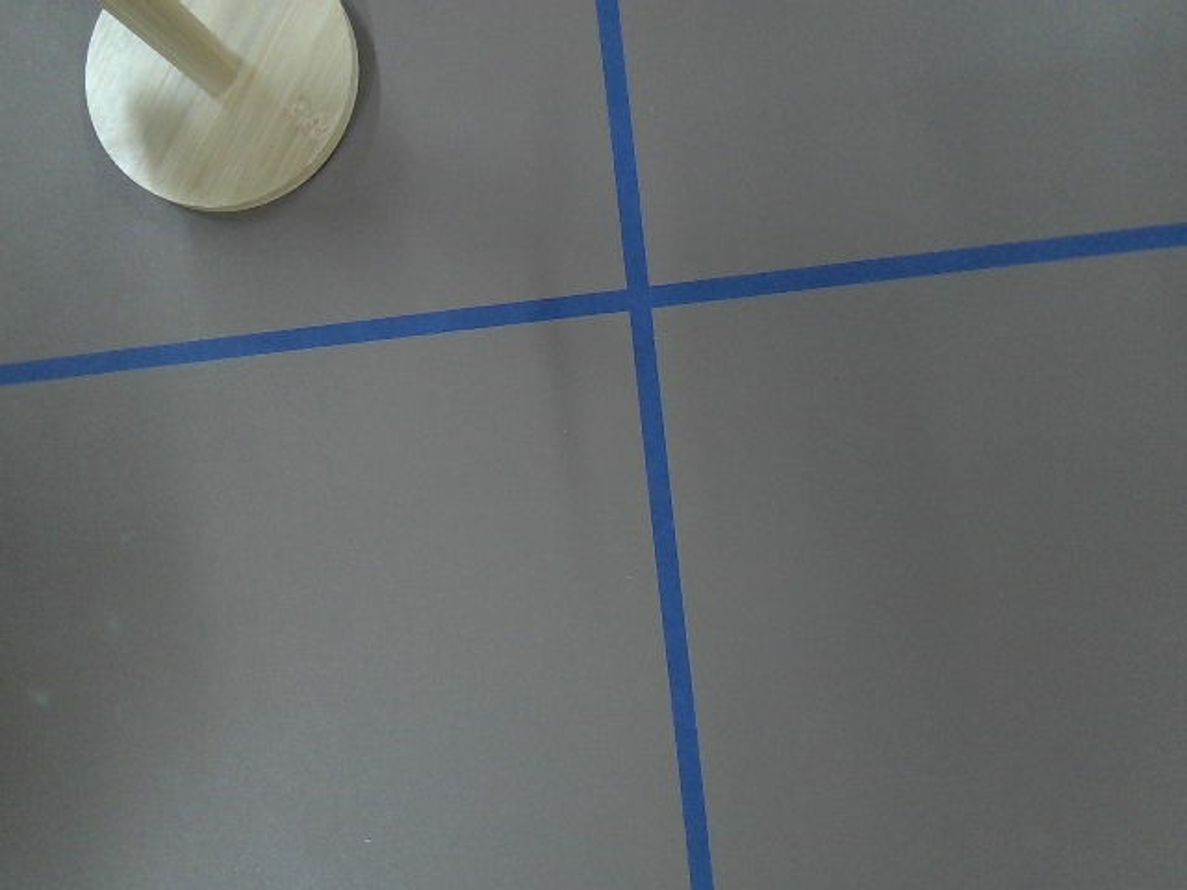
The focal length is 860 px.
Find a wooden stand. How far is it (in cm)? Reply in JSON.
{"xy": [219, 101], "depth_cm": 39.3}
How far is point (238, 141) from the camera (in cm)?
39.3
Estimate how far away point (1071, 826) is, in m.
0.374
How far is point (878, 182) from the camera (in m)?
0.381
